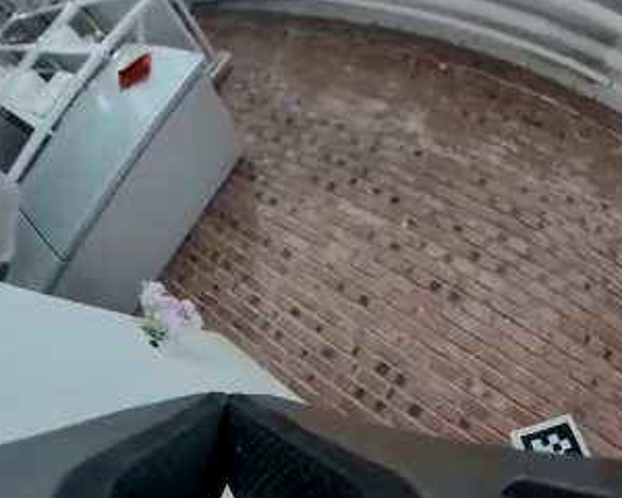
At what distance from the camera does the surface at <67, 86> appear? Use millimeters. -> 973 mm
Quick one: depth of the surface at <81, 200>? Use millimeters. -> 841 mm
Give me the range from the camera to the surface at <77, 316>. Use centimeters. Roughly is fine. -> 47 cm
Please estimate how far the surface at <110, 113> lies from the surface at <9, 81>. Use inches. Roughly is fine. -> 52 in
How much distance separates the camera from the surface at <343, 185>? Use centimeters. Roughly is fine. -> 139 cm
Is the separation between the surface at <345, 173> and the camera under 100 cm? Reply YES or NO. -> NO
